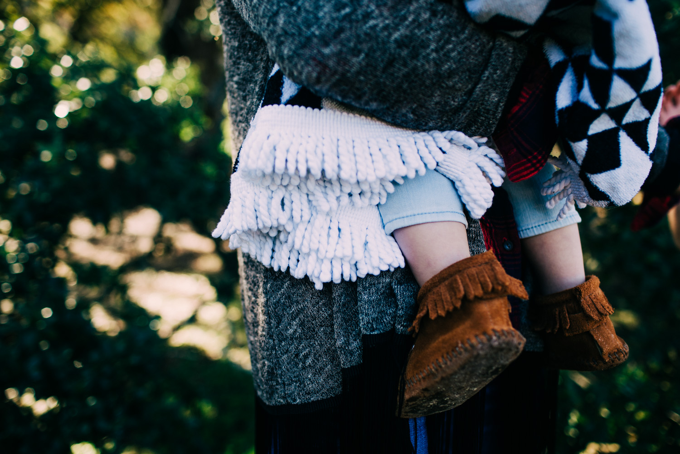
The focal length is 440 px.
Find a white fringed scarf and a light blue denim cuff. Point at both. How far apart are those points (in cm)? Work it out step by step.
White fringed scarf: at (337, 189), depth ≈ 36.3 cm
Light blue denim cuff: at (422, 202), depth ≈ 37.2 cm
Gap in the image plane ≈ 7.2 cm
Depth gap = 37.2 - 36.3 = 0.9 cm
Straight-line distance = √(gap in the image plane² + depth gap²) = √(7.2² + 0.9²) = 7.3 cm
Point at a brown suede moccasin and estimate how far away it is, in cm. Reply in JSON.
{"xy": [460, 335], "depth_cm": 33.6}
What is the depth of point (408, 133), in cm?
37.0
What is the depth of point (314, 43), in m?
0.319
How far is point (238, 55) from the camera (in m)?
0.435
